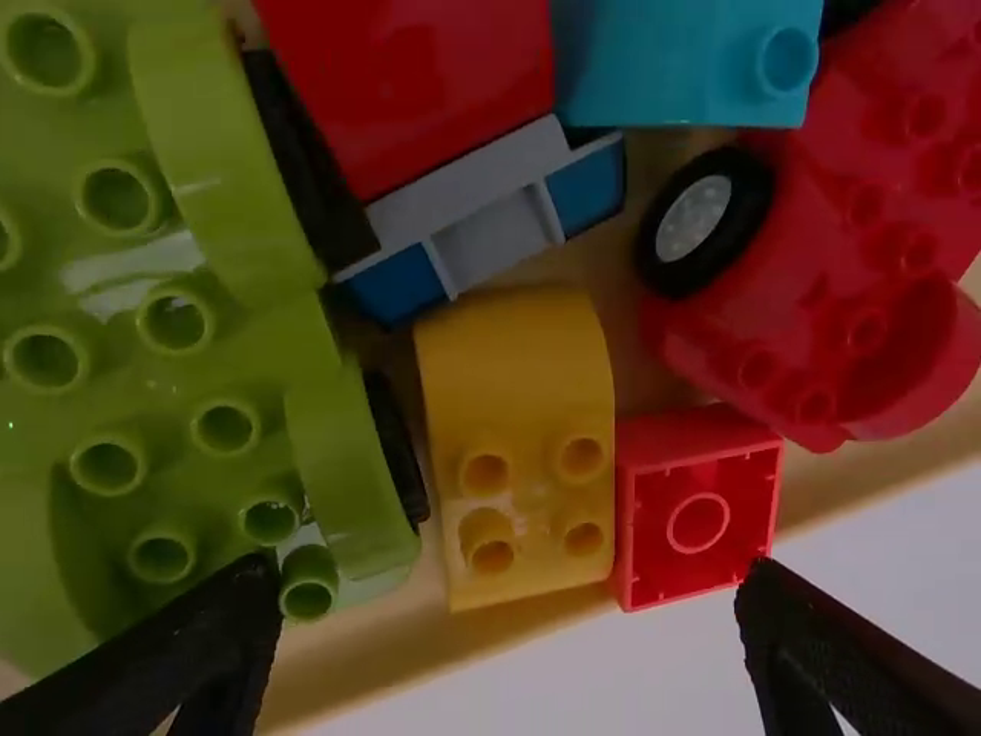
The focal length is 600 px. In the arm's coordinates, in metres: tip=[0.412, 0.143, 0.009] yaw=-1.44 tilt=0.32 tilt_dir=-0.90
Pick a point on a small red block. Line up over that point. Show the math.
Small red block: at (698, 511)
Going straight down, the gripper lands at: (489, 553)
Offset right in the image ≈ 0.041 m
Offset up in the image ≈ 0.001 m
Image right, in the arm's axes = (cos(yaw), sin(yaw)) = (cos(-1.44), sin(-1.44)) = (0.130, -0.991)
Image up, in the arm's axes = (-sin(yaw), cos(yaw)) = (0.991, 0.130)
Move = offset right * image right + offset up * image up = 0.041 * (0.130, -0.991) + 0.001 * (0.991, 0.130) = (0.006, -0.041) m
Target = tip + move = (0.412, 0.143) + (0.006, -0.041) = (0.418, 0.102) m
Length of the move = sqrt(0.006^2 + (-0.041)^2) = 0.041 m
Already lined up (within 0.02 m)? 0.041 >= 0.02, so no
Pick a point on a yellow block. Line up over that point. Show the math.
Yellow block: at (517, 445)
Going straight down, the gripper lands at: (489, 553)
Offset right in the image ≈ 0.005 m
Offset up in the image ≈ 0.020 m
Image right, in the arm's axes = (cos(yaw), sin(yaw)) = (cos(-1.44), sin(-1.44)) = (0.130, -0.991)
Image up, in the arm's axes = (-sin(yaw), cos(yaw)) = (0.991, 0.130)
Move = offset right * image right + offset up * image up = 0.005 * (0.130, -0.991) + 0.020 * (0.991, 0.130) = (0.020, -0.002) m
Target = tip + move = (0.412, 0.143) + (0.020, -0.002) = (0.432, 0.141) m
Length of the move = sqrt(0.020^2 + (-0.002)^2) = 0.02010 m
Already lined up (within 0.02 m)? 0.02010 >= 0.02, so no
